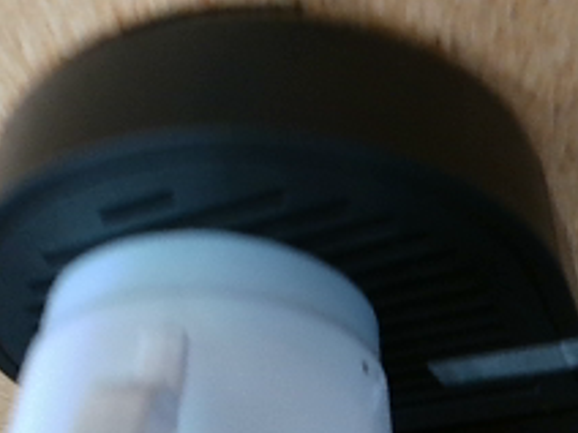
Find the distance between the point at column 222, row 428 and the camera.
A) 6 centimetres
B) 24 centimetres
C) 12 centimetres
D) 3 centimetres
C
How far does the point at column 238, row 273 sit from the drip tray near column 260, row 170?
2 centimetres
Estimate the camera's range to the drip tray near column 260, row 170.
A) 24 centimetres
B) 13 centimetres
B
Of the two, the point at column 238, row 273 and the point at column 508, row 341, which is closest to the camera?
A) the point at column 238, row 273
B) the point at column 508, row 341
A
